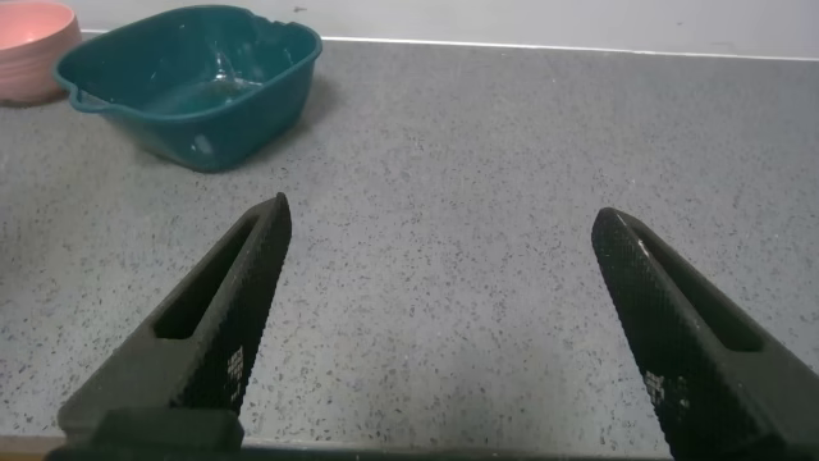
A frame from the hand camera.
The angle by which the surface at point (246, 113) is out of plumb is 18 degrees.
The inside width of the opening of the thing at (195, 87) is 20.3 cm.
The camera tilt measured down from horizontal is 47 degrees.
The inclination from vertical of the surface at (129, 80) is 13 degrees.
